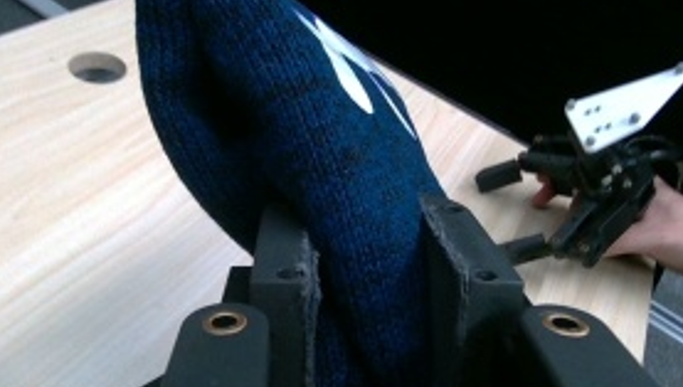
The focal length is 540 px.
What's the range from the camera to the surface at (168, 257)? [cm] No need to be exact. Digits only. 36
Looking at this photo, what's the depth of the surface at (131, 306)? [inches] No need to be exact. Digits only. 13
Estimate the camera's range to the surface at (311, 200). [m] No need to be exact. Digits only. 0.09
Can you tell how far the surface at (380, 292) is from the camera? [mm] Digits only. 91
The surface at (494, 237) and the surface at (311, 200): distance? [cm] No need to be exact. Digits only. 41
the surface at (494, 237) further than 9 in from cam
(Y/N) Y
